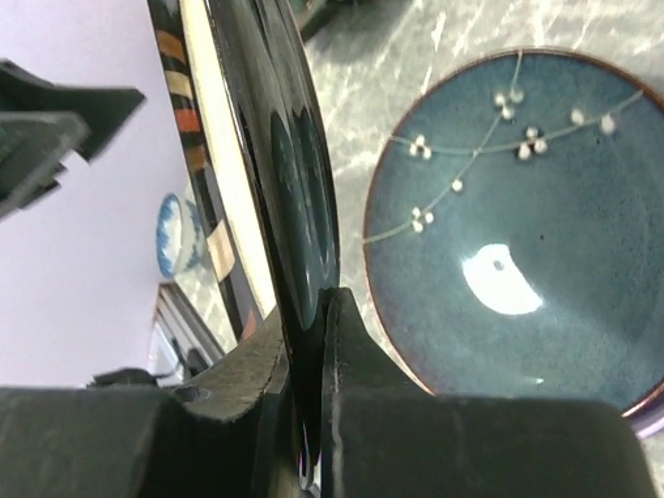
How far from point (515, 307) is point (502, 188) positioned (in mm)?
70

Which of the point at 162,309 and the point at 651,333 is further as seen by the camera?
the point at 162,309

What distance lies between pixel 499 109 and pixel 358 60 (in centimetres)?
20.6

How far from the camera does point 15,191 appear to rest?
0.31 meters

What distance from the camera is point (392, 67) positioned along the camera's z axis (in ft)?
1.39

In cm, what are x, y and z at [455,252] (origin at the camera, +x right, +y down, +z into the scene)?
(7.9, 0.2, 33.0)

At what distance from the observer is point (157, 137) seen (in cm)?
82.1

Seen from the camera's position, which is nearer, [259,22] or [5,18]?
[259,22]

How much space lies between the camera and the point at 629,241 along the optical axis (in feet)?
0.80

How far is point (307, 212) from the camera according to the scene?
114mm

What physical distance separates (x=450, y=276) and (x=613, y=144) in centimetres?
12.6

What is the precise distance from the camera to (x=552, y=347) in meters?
0.28

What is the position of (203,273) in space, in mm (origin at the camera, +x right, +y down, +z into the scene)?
(-191, 36, 764)

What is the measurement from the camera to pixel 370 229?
365 millimetres

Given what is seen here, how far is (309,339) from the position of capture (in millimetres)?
108

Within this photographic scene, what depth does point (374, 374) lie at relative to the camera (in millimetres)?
83

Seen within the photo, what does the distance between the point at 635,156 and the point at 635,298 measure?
67 mm

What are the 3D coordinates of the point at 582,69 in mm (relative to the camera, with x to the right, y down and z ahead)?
(123, -88, 247)

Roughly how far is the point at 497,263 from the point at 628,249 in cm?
7.6

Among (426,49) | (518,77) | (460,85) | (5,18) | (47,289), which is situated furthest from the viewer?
(47,289)

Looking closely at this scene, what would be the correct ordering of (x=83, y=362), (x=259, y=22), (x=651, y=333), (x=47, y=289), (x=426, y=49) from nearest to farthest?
(x=259, y=22), (x=651, y=333), (x=426, y=49), (x=47, y=289), (x=83, y=362)

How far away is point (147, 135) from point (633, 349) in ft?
2.48

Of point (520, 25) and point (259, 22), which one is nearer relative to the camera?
point (259, 22)
